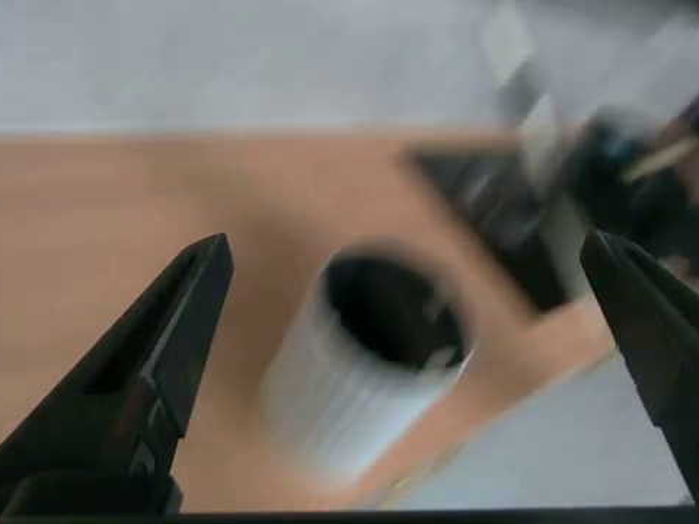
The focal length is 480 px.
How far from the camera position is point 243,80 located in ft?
2.333

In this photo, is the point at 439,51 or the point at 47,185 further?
the point at 439,51

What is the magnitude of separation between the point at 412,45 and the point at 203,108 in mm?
376

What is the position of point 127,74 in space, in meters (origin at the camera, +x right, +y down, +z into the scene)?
(-0.285, -0.241, 0.622)

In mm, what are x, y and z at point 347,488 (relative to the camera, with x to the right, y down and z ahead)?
(-1, 237, 489)

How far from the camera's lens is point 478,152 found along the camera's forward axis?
111.7 cm

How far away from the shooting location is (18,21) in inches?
20.49

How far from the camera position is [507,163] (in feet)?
3.748

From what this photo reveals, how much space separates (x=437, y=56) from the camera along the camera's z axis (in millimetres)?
869

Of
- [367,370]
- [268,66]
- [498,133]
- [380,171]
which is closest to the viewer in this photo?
[367,370]

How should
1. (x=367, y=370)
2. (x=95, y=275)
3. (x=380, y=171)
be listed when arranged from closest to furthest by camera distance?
(x=367, y=370) → (x=95, y=275) → (x=380, y=171)

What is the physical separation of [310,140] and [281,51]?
191 millimetres

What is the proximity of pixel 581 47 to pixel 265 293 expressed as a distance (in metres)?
0.938

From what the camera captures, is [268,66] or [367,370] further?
[268,66]

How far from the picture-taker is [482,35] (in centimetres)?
88.8

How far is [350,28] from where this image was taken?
2.397 feet

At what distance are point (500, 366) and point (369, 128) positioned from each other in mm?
514

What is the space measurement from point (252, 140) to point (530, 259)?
1.885ft

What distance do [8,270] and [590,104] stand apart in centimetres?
132.1

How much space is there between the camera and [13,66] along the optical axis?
1.808ft

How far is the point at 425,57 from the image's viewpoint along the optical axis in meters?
0.857

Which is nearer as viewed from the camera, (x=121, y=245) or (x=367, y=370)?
(x=367, y=370)

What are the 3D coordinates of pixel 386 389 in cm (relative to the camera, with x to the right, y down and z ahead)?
(2.9, 9.6, 35.5)
